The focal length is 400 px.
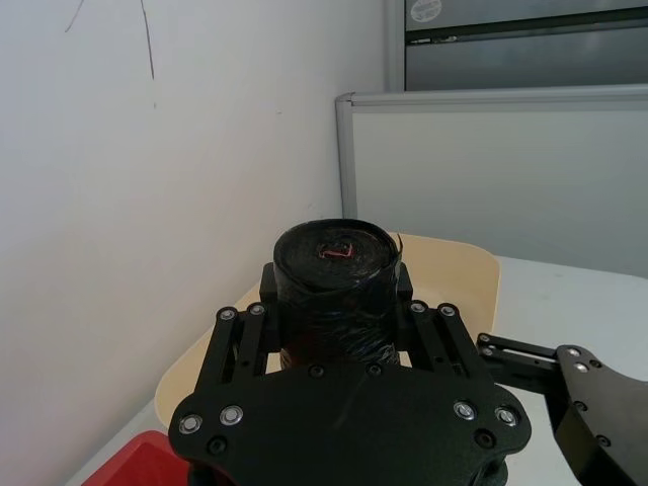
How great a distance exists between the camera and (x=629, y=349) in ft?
1.446

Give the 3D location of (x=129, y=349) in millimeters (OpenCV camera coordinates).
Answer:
(-199, 108, 405)

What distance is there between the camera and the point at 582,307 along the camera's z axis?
51.5 centimetres

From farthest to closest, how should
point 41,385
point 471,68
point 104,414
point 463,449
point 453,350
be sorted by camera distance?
point 471,68
point 104,414
point 41,385
point 453,350
point 463,449

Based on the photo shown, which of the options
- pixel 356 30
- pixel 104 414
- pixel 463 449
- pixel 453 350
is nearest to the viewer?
pixel 463 449

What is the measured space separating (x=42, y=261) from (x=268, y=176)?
12.71 inches

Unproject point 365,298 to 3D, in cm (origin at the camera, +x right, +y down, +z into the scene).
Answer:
(1.5, 1.9, 14.2)

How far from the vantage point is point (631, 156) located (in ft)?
2.051

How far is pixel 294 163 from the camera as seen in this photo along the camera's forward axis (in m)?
0.640

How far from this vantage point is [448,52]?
1015 millimetres

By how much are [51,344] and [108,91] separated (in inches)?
8.47

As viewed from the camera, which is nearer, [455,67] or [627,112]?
[627,112]

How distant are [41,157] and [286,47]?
37.6cm

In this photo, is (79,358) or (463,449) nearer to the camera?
(463,449)

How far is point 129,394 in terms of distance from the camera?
0.410m

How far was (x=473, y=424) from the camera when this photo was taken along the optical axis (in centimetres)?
9.5

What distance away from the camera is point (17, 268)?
293mm

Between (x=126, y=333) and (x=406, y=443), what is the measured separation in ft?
1.243

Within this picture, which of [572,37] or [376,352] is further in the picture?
[572,37]

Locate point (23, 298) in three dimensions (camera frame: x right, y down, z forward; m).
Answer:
(-0.229, 0.041, 0.301)

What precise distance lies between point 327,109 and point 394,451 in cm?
69.8

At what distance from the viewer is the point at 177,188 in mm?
419

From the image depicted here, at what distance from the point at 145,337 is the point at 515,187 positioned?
0.640 m
